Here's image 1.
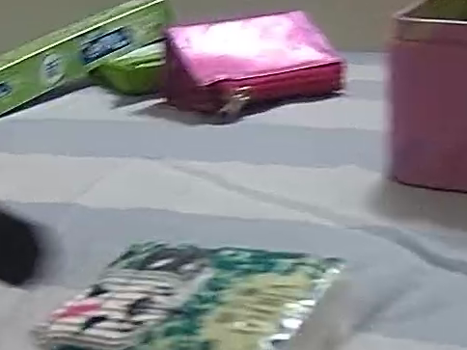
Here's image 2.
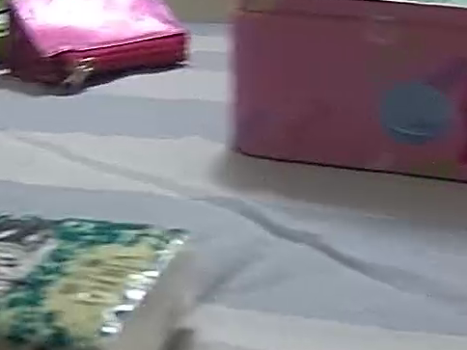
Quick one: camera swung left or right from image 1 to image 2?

right

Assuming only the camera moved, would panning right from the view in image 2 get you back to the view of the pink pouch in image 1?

no

